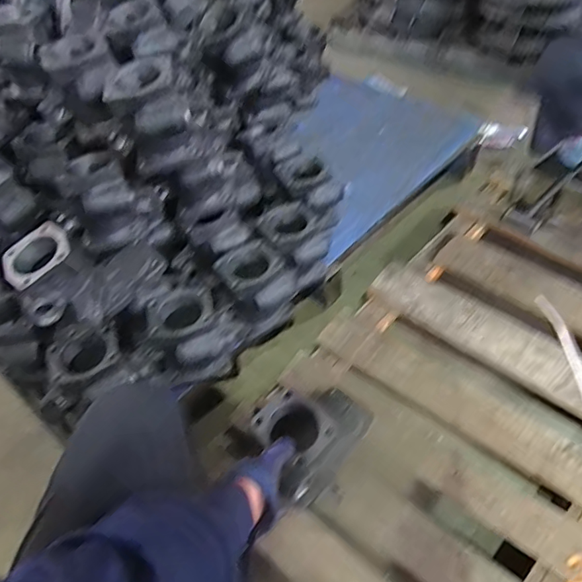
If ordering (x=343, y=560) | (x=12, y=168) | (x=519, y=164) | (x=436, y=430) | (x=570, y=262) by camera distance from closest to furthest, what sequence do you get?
(x=343, y=560) → (x=436, y=430) → (x=12, y=168) → (x=570, y=262) → (x=519, y=164)

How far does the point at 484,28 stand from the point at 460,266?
1.02m

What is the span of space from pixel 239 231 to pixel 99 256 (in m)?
0.24

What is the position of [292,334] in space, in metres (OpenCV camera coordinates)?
(0.004, 0.096, 1.086)

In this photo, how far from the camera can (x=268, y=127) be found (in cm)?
111.4

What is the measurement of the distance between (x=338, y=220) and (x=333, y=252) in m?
0.09

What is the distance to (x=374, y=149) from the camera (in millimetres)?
1282

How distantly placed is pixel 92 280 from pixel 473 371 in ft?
2.45

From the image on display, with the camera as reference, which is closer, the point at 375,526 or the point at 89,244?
the point at 375,526

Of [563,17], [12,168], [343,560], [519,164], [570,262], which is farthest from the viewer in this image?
[563,17]

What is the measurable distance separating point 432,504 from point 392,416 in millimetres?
156

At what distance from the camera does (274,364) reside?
41.17 inches

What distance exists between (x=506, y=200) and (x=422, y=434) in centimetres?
65.2

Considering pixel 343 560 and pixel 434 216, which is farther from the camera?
pixel 434 216

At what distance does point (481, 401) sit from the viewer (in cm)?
81.5

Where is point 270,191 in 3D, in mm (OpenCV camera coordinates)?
(-45, -221, 1105)

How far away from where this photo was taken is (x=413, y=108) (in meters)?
1.43

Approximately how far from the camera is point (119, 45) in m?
0.81

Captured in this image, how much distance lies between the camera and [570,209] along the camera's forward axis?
1.10 meters

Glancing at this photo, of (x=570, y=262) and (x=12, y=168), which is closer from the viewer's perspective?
(x=12, y=168)

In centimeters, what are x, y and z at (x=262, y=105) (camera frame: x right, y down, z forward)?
(-6.4, -41.1, 110.4)

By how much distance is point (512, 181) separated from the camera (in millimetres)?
1175

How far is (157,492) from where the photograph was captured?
17.40 inches
